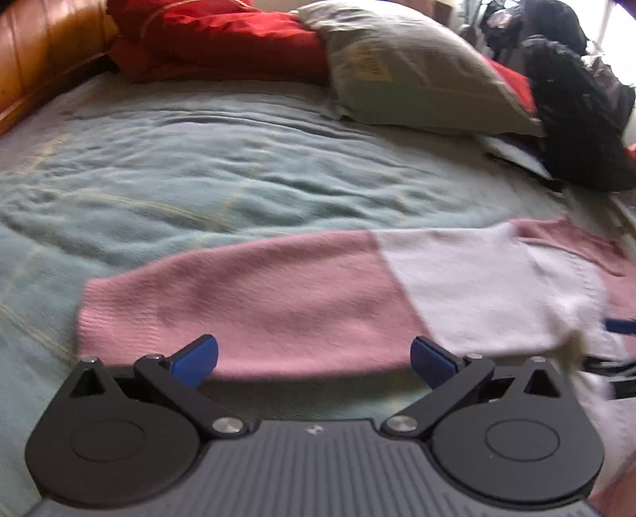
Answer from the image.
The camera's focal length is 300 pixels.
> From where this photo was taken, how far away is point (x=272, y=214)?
approx. 25.1 centimetres
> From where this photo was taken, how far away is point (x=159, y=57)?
approx. 46.3 centimetres
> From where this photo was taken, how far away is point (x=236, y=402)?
approx. 14.9 centimetres
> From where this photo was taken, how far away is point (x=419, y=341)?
approx. 13.1 centimetres
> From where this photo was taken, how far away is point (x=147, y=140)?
approx. 31.7 centimetres
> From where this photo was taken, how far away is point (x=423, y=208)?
approx. 29.6 centimetres
